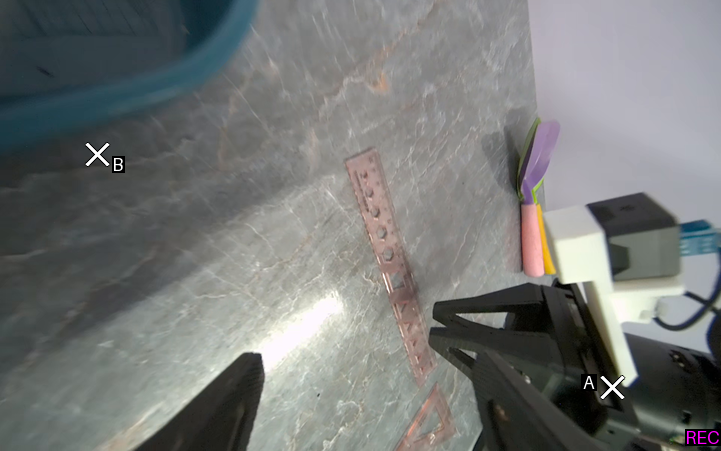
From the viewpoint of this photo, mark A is 12.3 cm away.
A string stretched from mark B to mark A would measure 25.0 cm.
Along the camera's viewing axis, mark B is 10.1 cm out.
